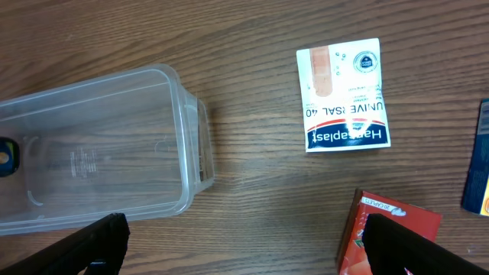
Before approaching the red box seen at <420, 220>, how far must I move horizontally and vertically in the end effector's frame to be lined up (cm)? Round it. right 16 / down 9
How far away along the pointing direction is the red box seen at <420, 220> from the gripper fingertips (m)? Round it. 0.10
